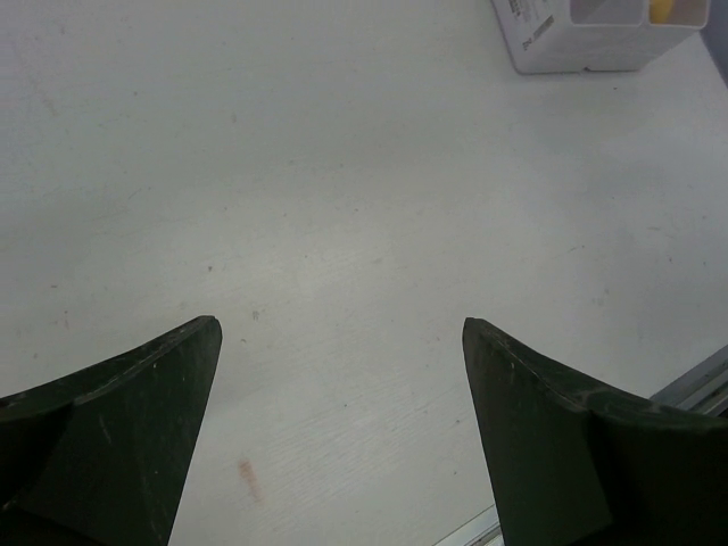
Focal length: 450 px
the white four-compartment box seen at [552, 34] distance (gripper tips): 385 mm
